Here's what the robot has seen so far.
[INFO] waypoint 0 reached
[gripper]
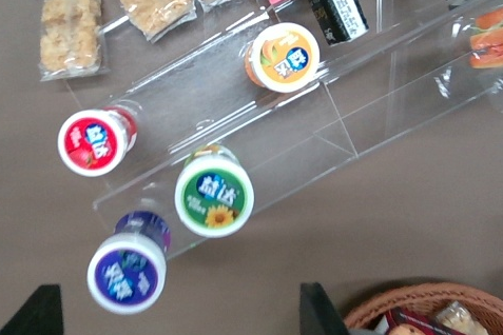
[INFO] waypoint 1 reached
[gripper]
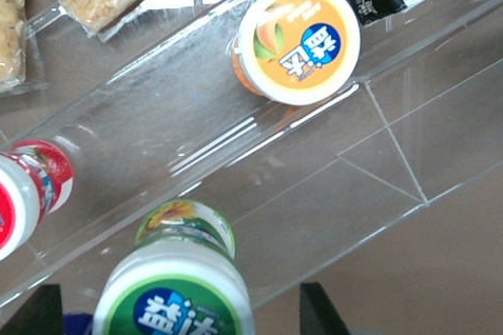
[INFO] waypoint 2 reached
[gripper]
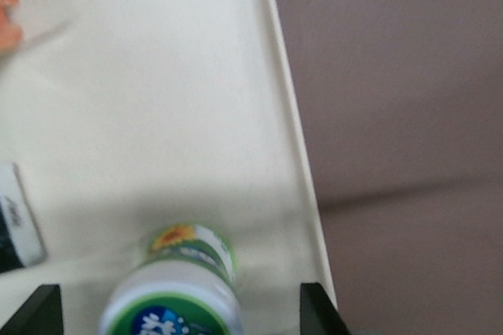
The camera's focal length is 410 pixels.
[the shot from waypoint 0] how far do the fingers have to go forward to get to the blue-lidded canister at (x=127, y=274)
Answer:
About 12.4 cm
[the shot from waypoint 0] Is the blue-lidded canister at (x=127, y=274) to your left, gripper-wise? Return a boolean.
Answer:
True
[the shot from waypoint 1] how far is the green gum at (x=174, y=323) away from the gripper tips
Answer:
About 2.3 cm
